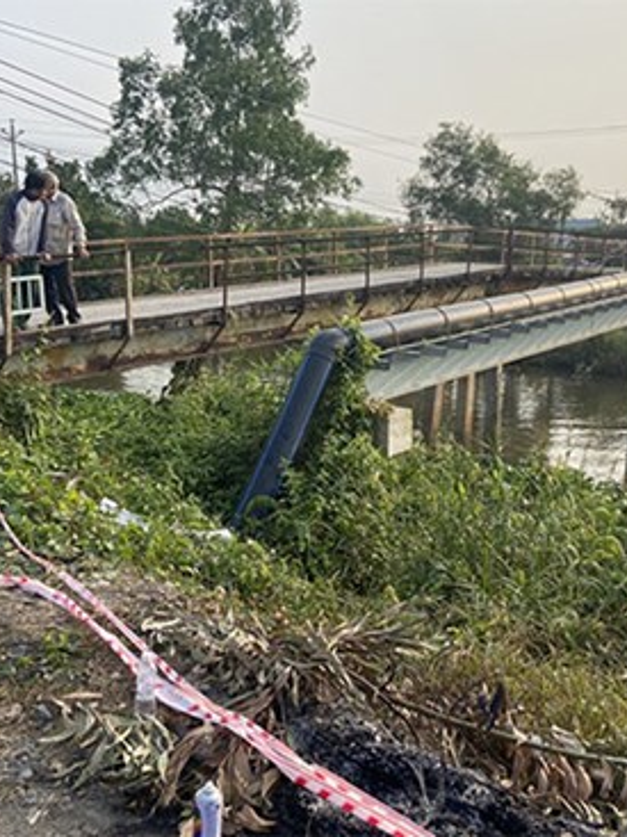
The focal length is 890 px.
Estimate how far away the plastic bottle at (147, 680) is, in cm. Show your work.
Endpoints: (147, 652), (145, 717)
True size ≈ 21.2 cm
Size in the image = √((147 − 145)² + (717 − 652)²) = 65 px
Distance from the camera = focal length × true size ÷ size in the image = 890 × 21.2 ÷ 65 = 290.3 cm
